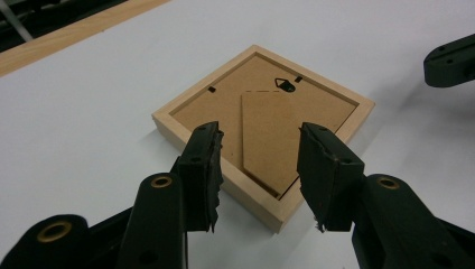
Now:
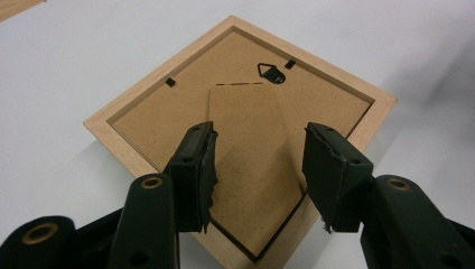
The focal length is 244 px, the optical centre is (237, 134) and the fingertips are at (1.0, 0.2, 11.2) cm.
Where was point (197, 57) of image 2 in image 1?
[230, 73]
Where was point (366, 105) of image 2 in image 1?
[353, 108]
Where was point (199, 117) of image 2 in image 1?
[235, 112]
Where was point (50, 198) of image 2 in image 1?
[117, 172]
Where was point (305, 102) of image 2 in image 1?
[309, 105]
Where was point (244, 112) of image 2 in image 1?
[267, 109]
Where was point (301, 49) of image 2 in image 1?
[306, 69]
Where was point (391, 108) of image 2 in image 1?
[371, 109]
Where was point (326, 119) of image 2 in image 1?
[324, 116]
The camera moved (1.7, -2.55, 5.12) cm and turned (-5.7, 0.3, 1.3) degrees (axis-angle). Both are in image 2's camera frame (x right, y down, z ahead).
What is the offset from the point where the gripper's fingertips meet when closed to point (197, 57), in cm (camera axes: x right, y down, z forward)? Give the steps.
In image 1: (230, 73)
Lens distortion: small
Corrected for the turn = (230, 73) rotated by (5.7, -0.3, -1.3) degrees = (227, 47)
Disparity in x = 227 - 197 = 30 px
Pixels from centre = 227 - 237 = -10 px
Depth = (focal length * move right - pixels from centre * move ahead) / disparity = (244 * 1.7 - (-10) * 5.12) / 30 = (414.8 - (-51.2)) / 30 = 466 / 30 = 15.5 cm
Right of the camera = (x - centre x) * depth / focal length = (197 - 237) * 15.5 / 244 = -2.5 cm
Down from the camera = (y - centre y) * depth / focal length = (57 - 134) * 15.5 / 244 = -4.9 cm
Offset = (right, down, depth) - fingertips = (-2.5, -4.9, 15.5) - (1.0, 0.2, 11.2) = (-3.5, -5.1, 4.3) cm
Between the fingers? no
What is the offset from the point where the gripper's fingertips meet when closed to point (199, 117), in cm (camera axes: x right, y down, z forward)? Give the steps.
In image 1: (235, 112)
Lens distortion: small
Corrected for the turn = (235, 112) rotated by (5.7, -0.3, -1.3) degrees = (233, 87)
Disparity in x = 233 - 199 = 34 px
Pixels from centre = 233 - 237 = -4 px
Depth = (focal length * move right - pixels from centre * move ahead) / disparity = (244 * 1.7 - (-4) * 5.12) / 34 = (414.8 - (-20.48)) / 34 = 435.28 / 34 = 12.8 cm
Right of the camera = (x - centre x) * depth / focal length = (199 - 237) * 12.8 / 244 = -2.0 cm
Down from the camera = (y - centre y) * depth / focal length = (117 - 134) * 12.8 / 244 = -0.9 cm
Offset = (right, down, depth) - fingertips = (-2.0, -0.9, 12.8) - (1.0, 0.2, 11.2) = (-3.0, -1.1, 1.6) cm
Between the fingers? no
